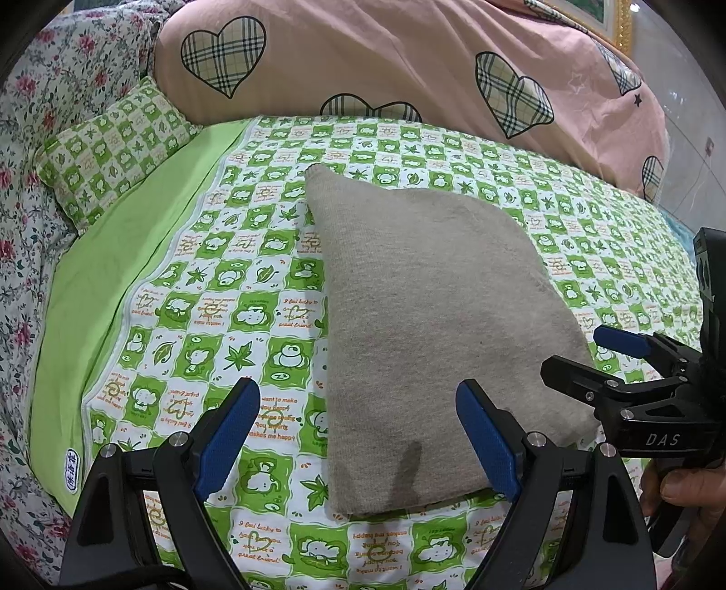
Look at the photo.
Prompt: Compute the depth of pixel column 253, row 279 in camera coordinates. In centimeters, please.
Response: roughly 29.3 cm

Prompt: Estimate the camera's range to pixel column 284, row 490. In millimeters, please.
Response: roughly 169 mm

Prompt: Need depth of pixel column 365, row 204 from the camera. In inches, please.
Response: roughly 11.4 in

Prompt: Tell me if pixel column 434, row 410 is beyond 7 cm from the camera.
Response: yes

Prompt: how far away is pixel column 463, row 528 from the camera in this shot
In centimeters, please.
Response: roughly 14.9 cm

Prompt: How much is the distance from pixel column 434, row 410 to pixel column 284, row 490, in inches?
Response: roughly 4.9 in

